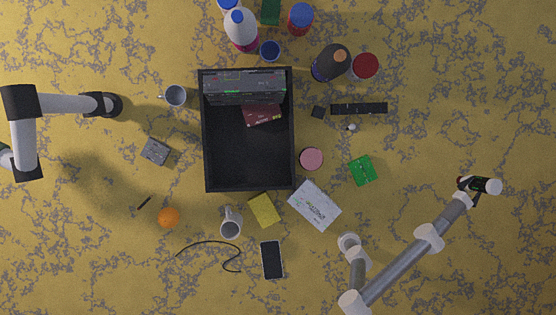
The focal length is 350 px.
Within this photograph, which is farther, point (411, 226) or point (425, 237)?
point (411, 226)

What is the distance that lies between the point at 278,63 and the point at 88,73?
641mm

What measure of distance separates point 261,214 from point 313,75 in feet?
1.657

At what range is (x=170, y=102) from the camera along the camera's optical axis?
1151 mm

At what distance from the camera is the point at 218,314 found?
1312mm

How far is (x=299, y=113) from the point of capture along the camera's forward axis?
1.219m

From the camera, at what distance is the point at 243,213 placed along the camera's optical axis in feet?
4.144

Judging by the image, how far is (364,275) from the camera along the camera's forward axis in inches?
40.46

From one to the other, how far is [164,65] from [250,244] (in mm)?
690

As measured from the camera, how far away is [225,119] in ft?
3.990

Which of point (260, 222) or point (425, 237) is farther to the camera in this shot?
point (260, 222)

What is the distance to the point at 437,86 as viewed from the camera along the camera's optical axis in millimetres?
1212

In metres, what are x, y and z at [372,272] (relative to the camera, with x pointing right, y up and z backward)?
(0.344, -0.421, -1.297)

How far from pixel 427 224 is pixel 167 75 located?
95.2 cm

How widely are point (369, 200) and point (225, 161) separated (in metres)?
0.529

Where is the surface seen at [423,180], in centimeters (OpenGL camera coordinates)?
(51.4, -8.0, -125.4)

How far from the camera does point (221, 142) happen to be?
4.024 ft

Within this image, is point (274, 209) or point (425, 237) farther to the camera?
point (274, 209)

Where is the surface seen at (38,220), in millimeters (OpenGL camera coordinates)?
(-850, -222, -1258)

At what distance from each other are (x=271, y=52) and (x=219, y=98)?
26.8 cm

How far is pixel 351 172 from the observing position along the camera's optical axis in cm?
123.1
